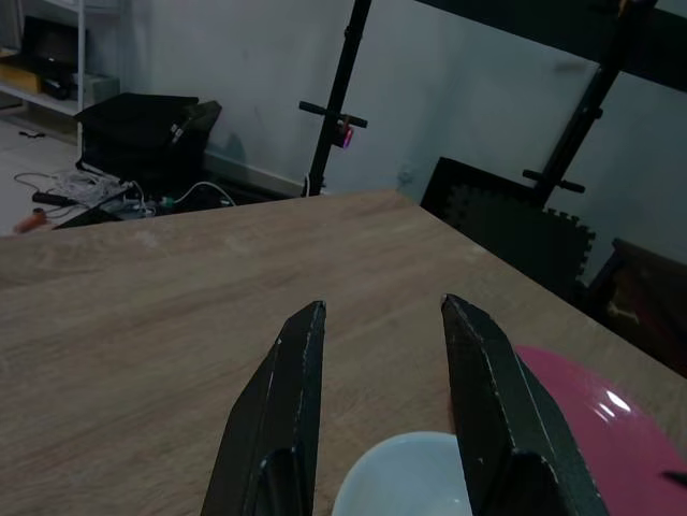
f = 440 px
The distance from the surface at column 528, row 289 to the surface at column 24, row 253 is 61 cm.
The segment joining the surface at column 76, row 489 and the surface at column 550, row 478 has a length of 29 cm.
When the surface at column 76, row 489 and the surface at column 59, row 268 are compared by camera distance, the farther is the surface at column 59, row 268.
